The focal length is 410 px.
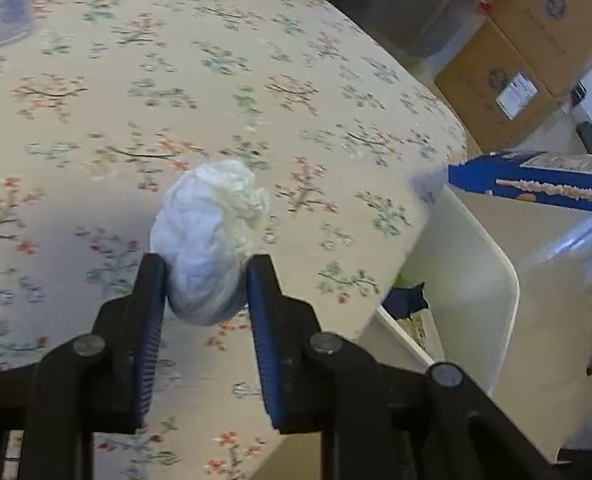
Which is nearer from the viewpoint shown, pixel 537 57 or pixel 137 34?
pixel 137 34

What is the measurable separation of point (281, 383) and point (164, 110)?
0.845 feet

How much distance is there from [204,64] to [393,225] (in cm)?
21.6

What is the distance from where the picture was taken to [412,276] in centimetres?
60.4

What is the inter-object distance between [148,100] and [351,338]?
0.229 m

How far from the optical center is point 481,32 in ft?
3.415

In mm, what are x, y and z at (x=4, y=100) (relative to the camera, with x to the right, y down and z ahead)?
(-202, -93, 218)

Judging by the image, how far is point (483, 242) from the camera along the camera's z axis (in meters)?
0.510

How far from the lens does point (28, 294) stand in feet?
0.611

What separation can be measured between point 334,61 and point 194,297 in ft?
1.243

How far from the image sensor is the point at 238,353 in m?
0.235

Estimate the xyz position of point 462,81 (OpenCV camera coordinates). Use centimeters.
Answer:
(55.3, -46.7, 115.3)

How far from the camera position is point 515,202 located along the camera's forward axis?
46.28 inches

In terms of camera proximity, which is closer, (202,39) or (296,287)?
(296,287)

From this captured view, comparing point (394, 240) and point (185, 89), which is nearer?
point (185, 89)

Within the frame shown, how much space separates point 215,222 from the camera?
11.5cm

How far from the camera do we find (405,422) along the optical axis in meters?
0.079

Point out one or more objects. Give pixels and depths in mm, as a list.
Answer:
- flowered tablecloth (91, 120): 248 mm
